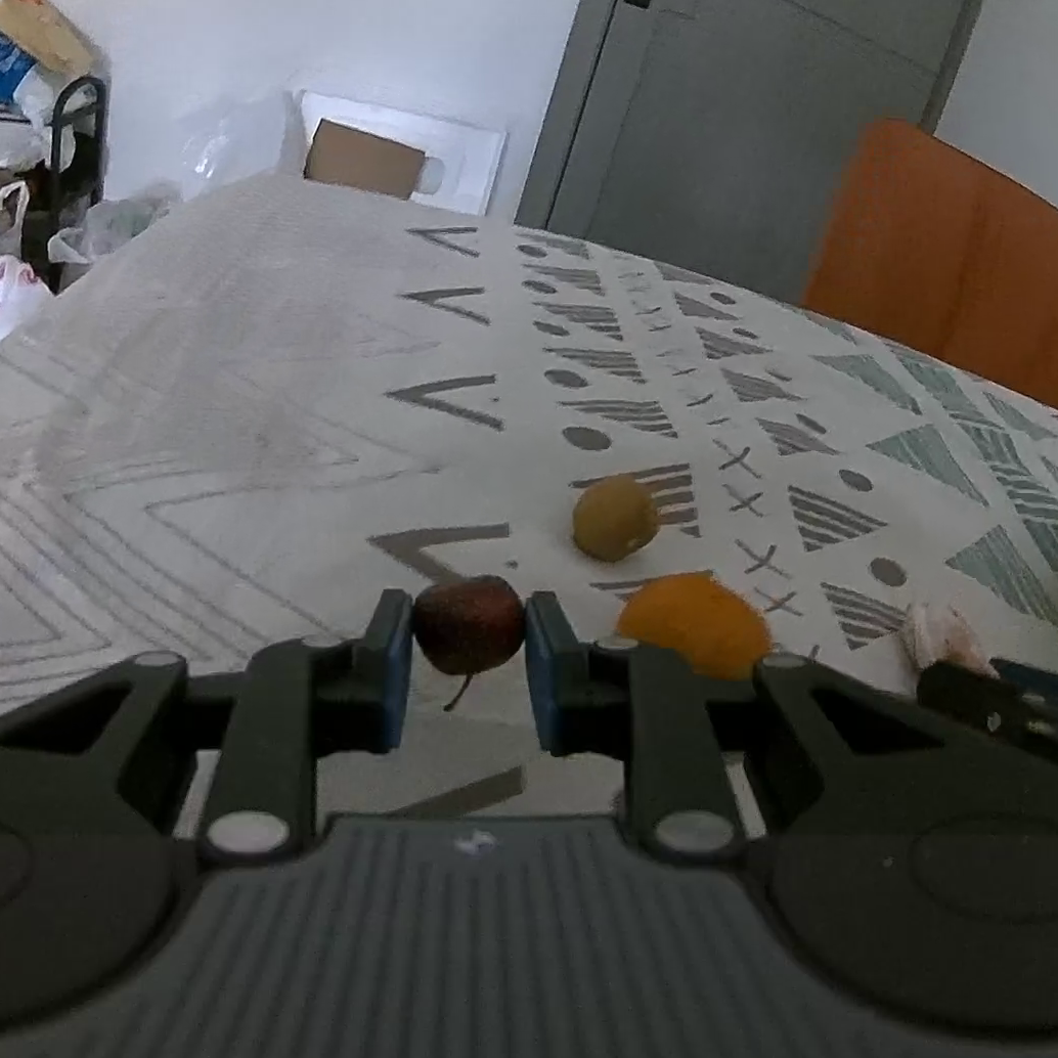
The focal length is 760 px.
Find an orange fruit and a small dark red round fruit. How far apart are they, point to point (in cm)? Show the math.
Orange fruit: pixel (694, 616), depth ≈ 18.1 cm
Small dark red round fruit: pixel (467, 625), depth ≈ 13.5 cm
Offset across the image ≈ 5.7 cm
Depth offset = 18.1 - 13.5 = 4.6 cm
Straight-line distance = √(offset across the image² + depth offset²) = √(5.7² + 4.6²) = 7.3 cm
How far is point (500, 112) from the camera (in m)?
1.553
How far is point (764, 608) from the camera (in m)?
0.237
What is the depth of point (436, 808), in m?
0.156
